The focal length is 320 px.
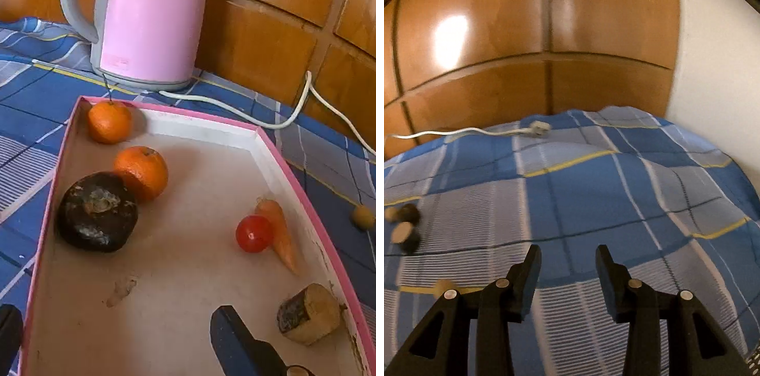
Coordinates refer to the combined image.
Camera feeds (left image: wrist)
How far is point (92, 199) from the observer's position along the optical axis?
0.177 m

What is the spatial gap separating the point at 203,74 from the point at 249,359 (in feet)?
1.603

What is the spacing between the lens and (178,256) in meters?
0.198

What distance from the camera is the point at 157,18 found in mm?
348

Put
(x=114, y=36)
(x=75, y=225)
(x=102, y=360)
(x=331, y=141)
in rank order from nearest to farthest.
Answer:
1. (x=102, y=360)
2. (x=75, y=225)
3. (x=114, y=36)
4. (x=331, y=141)

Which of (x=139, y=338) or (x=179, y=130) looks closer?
(x=139, y=338)

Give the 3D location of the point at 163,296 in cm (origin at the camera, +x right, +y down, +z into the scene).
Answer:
(-1.3, 6.1, 17.2)

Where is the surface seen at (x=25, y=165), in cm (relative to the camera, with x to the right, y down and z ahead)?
(-12.8, -2.0, 22.8)

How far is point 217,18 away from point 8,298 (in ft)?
1.762

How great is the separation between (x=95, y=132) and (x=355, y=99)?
0.480 metres

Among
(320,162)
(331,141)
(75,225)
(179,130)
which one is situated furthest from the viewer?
(331,141)

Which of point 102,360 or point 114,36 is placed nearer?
point 102,360

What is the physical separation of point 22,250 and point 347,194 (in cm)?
36.8

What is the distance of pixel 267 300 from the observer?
0.193m

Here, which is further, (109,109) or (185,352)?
(109,109)

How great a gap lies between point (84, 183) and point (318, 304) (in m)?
0.159

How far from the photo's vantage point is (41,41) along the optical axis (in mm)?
504

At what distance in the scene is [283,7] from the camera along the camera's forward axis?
0.467 meters

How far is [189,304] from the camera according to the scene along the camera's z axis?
0.568ft

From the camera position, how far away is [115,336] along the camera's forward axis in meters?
0.143

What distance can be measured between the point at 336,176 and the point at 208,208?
0.790ft

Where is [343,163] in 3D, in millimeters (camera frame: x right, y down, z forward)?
(240, -42, 441)

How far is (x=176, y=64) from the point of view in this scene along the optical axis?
0.396 m
